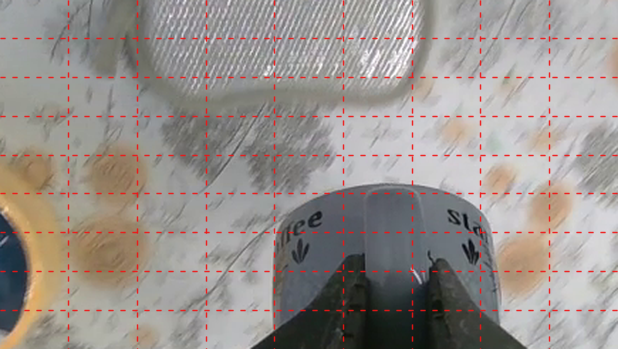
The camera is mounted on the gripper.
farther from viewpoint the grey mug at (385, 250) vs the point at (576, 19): point at (576, 19)
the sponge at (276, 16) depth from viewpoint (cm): 31.2
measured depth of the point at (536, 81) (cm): 34.9
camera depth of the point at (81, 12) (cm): 31.9
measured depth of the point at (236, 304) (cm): 35.5
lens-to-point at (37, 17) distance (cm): 31.8
